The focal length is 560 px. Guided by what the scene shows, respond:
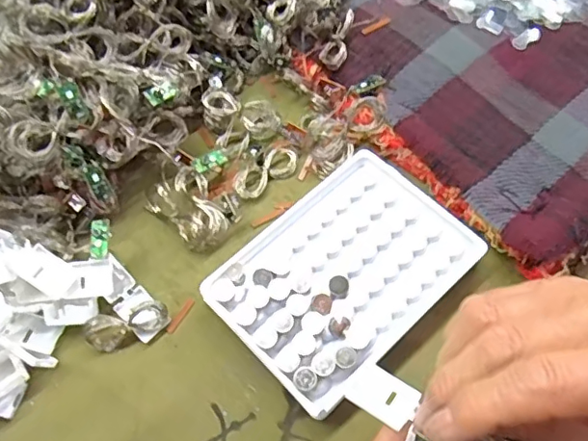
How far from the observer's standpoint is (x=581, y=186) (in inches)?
12.24

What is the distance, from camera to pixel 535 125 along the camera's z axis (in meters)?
0.336

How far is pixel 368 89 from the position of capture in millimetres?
348

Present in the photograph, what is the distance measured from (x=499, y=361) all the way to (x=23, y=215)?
0.269 meters

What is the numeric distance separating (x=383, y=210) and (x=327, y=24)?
141 millimetres

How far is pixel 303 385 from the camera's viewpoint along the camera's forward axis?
26.9 cm

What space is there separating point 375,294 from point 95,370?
15.5 cm

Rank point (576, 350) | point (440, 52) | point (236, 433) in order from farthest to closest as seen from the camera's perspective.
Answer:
1. point (440, 52)
2. point (236, 433)
3. point (576, 350)

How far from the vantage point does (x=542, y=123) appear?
33.6 centimetres

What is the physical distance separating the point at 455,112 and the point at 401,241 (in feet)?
0.311

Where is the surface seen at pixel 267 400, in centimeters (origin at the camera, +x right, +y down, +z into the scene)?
(-1.4, 9.3, 28.7)

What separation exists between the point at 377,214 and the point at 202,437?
0.498ft

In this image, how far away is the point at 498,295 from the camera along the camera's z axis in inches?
8.78

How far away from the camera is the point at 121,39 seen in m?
0.339

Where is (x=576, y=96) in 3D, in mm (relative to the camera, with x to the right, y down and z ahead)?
(175, -77, 343)

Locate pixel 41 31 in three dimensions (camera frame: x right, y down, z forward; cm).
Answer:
(-14.2, -10.7, 31.3)

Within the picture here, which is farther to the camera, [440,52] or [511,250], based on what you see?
[440,52]

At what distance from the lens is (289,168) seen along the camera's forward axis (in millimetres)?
347

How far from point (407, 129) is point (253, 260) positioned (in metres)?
0.126

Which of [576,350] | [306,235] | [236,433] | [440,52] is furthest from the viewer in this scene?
[440,52]

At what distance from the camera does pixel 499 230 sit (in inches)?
12.02

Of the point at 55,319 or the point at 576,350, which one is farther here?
the point at 55,319
